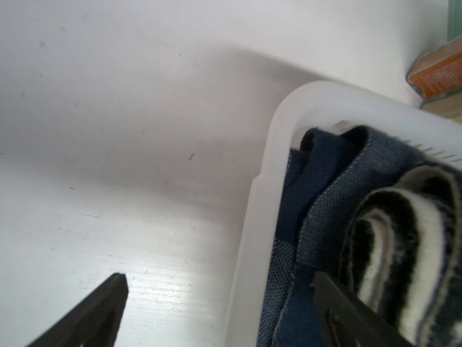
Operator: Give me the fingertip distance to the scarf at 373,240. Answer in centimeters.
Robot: Estimated at 8.8 cm.
